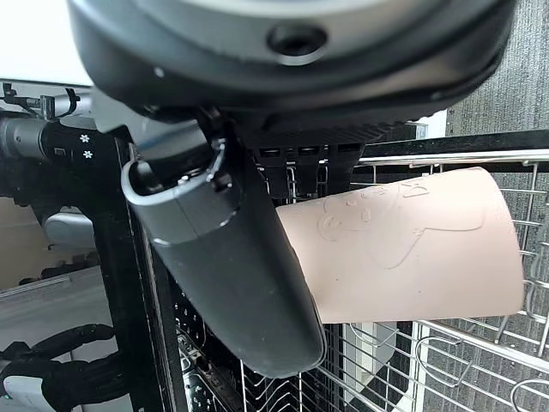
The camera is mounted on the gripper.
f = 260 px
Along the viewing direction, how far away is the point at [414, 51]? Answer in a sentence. The range from the camera to the point at [414, 51] is 4.1 centimeters.
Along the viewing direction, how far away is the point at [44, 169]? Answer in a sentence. The range from the camera to the point at [44, 169] is 11.8 centimeters.
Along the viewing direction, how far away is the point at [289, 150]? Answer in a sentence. The range from the camera to the point at [289, 150] is 10.3 centimeters.
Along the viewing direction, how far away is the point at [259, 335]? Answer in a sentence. The range from the camera to the point at [259, 335] is 7.1 centimeters.
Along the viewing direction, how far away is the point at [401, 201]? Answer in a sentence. The range from the camera to the point at [401, 201] is 10.4 centimeters.
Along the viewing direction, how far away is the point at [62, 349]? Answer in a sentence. The range from the camera to the point at [62, 349] is 13.1 centimeters.
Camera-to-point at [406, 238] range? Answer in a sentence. The point at [406, 238] appears at a camera distance of 10.2 centimeters.
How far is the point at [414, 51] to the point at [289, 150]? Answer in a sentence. The straight-line distance between the point at [414, 51] and the point at [289, 150] is 6.5 centimeters.
